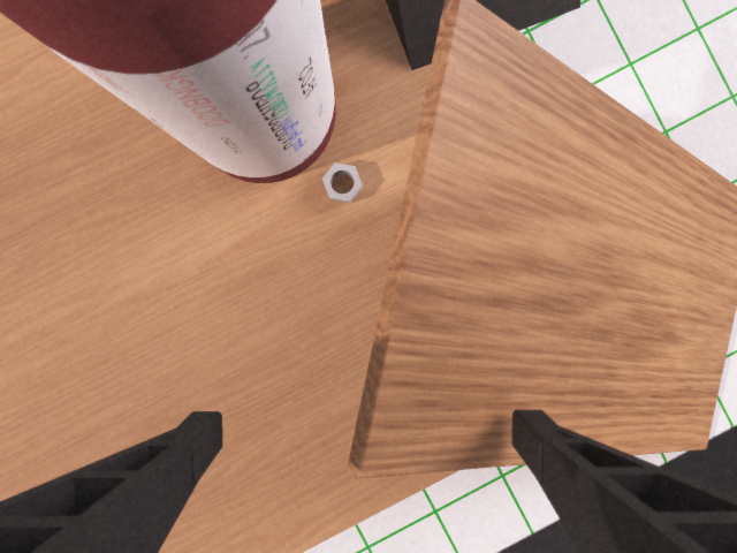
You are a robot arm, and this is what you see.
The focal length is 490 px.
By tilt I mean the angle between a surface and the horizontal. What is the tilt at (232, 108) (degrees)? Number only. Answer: 90
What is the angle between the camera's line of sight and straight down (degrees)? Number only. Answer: 1
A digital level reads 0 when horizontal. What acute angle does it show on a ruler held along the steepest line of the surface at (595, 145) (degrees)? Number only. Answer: 34
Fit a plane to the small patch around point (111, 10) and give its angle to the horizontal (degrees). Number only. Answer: 63
